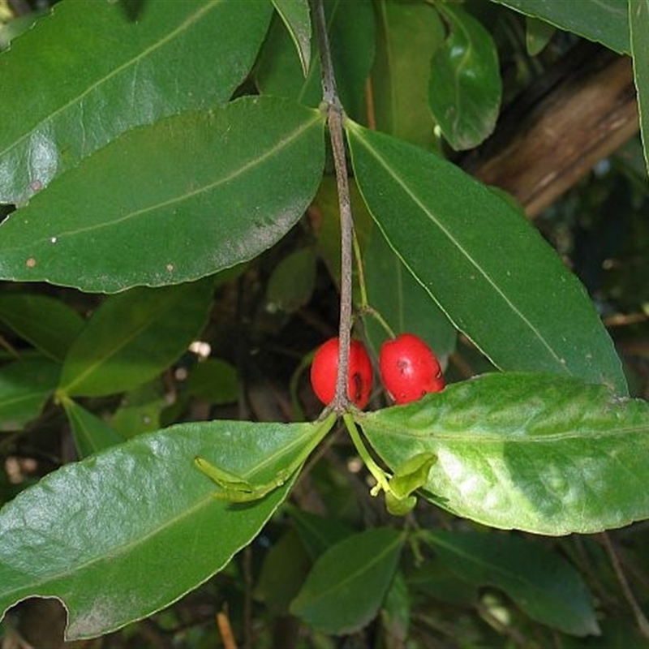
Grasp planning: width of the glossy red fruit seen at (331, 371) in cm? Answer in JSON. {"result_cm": 1.3}
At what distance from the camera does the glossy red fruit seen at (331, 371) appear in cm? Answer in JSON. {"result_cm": 35.5}
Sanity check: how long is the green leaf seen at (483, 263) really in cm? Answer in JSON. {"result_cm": 7.6}
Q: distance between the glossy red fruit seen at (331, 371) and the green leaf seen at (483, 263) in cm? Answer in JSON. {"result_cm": 3.7}
